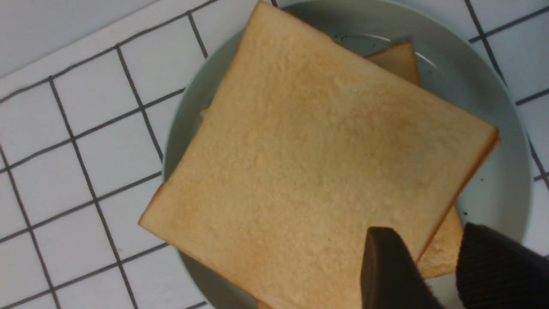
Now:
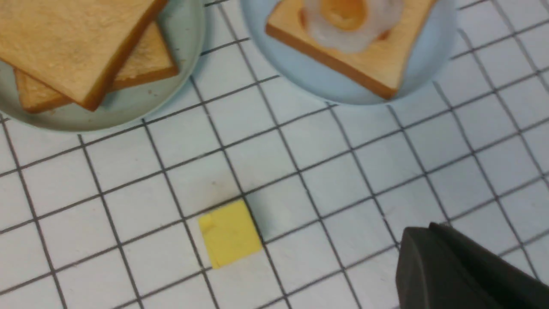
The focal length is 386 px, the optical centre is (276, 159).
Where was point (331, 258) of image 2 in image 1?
out of view
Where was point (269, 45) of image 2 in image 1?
out of view
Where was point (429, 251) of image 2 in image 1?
on the gripper
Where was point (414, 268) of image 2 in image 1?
on the gripper
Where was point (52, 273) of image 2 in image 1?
out of view
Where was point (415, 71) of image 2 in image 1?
out of view
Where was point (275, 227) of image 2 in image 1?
out of view
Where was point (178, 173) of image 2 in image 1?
out of view
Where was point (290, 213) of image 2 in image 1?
out of view
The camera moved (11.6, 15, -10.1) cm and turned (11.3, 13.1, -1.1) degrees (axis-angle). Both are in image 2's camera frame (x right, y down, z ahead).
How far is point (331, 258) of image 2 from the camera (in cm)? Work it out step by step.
In image 1: out of view, so can't triangulate
Depth ≈ 29.6 cm
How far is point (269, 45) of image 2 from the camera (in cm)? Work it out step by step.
In image 1: out of view, so can't triangulate
Depth ≈ 32.8 cm
